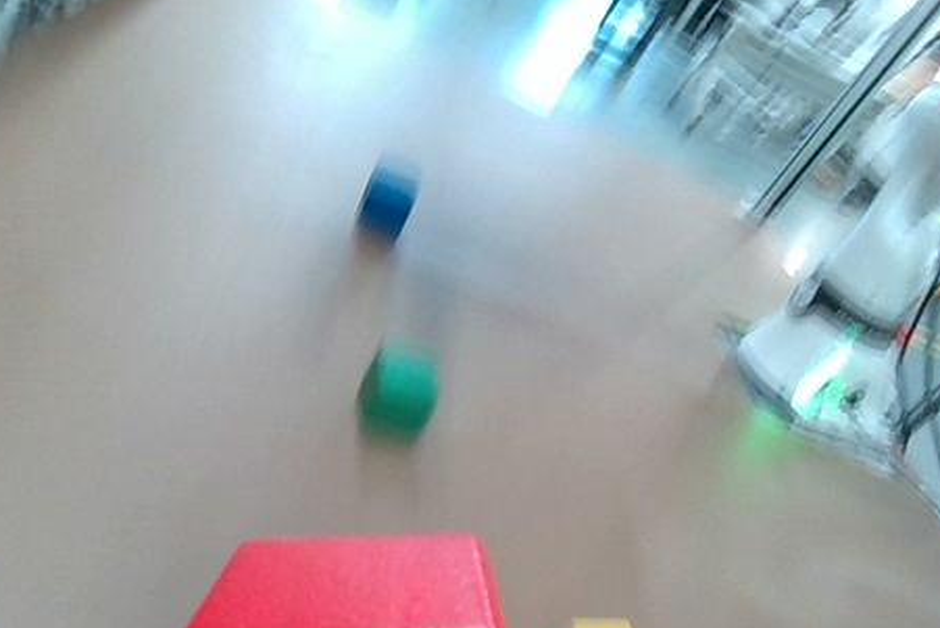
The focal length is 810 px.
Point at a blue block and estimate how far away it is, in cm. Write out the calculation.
Location: (388, 199)
Edge pixels: (375, 232), (399, 172)
Span in the image = sqrt((399 - 375)^2 + (232 - 172)^2) = 65 px
True span ≈ 6.9 cm
Distance = focal length * true span / span in the image = 810 * 6.9 / 65 = 86.0 cm
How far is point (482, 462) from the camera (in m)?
0.69
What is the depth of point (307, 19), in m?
1.34
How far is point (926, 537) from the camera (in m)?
0.94
